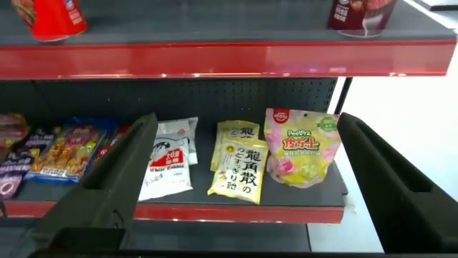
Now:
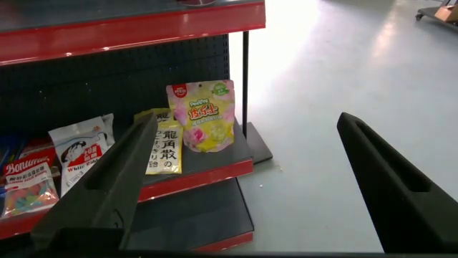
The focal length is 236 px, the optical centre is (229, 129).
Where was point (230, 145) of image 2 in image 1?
[317, 184]
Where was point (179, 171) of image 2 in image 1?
[257, 201]
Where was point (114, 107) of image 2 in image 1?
[203, 112]
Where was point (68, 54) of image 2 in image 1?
[195, 74]
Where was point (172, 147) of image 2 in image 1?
[254, 171]
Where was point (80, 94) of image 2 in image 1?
[174, 94]
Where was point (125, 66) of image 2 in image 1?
hidden
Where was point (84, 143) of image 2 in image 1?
[168, 145]
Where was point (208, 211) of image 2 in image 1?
[267, 238]
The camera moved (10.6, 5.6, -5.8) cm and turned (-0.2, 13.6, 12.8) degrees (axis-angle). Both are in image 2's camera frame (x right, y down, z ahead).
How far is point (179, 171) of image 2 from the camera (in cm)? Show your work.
Match in image 1: (257, 201)
Lens distortion: small
Corrected for the turn = (257, 201) rotated by (0.2, -13.6, -12.8) degrees = (216, 198)
Parallax in x = 216 - 179 = 37 px
Pixels from centre = 216 - 229 = -13 px
Depth = (focal length * move right - pixels from centre * move ahead) / parallax = (236 * 10.6 - (-13) * (-5.8)) / 37 = (2501.6 - 75.4) / 37 = 2426.2 / 37 = 65.6 cm
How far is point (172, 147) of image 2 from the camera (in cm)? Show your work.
Match in image 1: (254, 171)
Lens distortion: small
Corrected for the turn = (254, 171) rotated by (0.2, -13.6, -12.8) degrees = (207, 170)
Parallax in x = 207 - 172 = 35 px
Pixels from centre = 207 - 229 = -22 px
Depth = (focal length * move right - pixels from centre * move ahead) / parallax = (236 * 10.6 - (-22) * (-5.8)) / 35 = (2501.6 - 127.6) / 35 = 2374 / 35 = 67.8 cm
